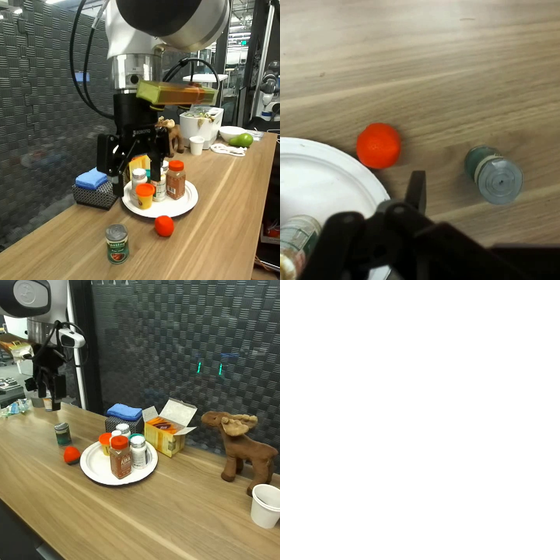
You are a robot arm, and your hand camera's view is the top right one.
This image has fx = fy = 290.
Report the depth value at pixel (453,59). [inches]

~12 inches

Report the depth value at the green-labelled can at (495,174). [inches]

~10 inches

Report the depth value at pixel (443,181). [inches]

~13 inches

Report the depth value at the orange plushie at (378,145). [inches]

~11 inches

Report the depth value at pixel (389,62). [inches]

~12 inches

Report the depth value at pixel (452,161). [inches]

~13 inches

